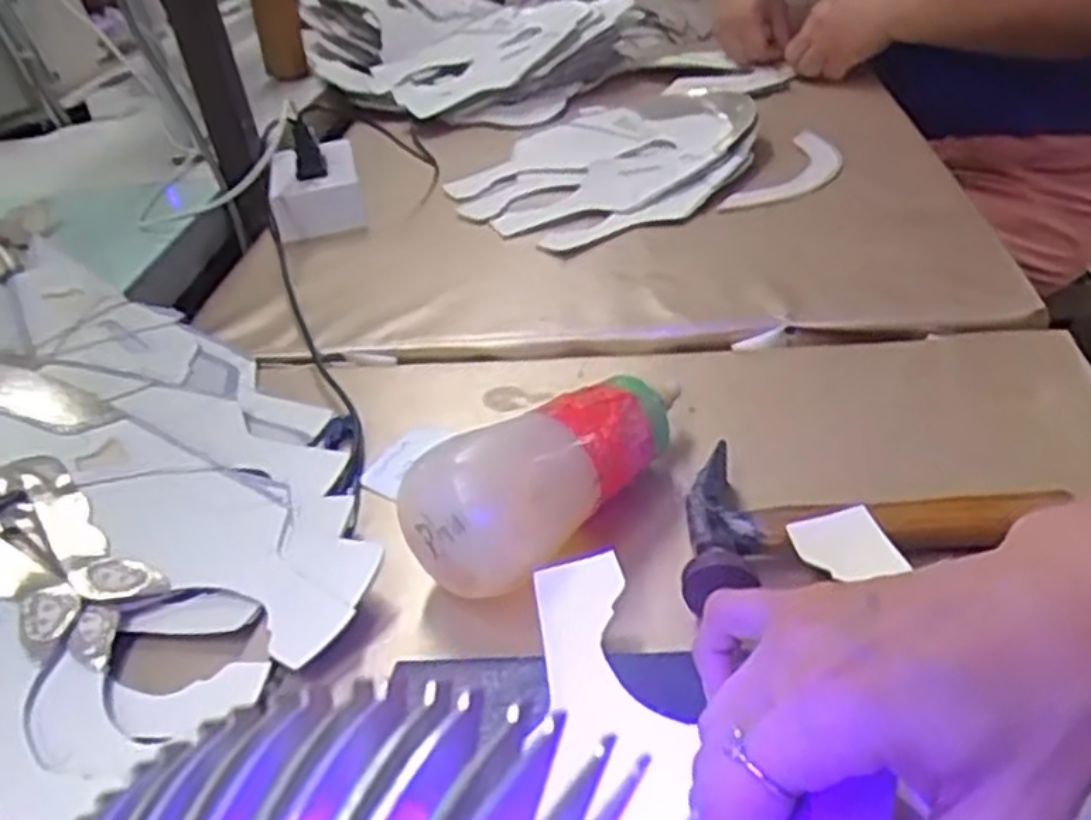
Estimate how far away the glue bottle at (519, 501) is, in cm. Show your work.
Endpoints: (445, 590), (672, 388)
True size ≈ 13.3 cm
Size in pixels = √((672 − 445)² + (590 − 388)²) = 304 px
Focal length ≈ 920 px
Depth = focal length × true size / size in pixels = 920 × 13.3 / 304 = 40.2 cm
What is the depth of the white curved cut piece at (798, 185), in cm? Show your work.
Endpoints: (719, 211), (811, 131)
True size ≈ 9.4 cm
Size in pixels = √((811 − 719)² + (211 − 131)²) = 122 px
Depth = focal length × true size / size in pixels = 920 × 9.4 / 122 = 70.9 cm
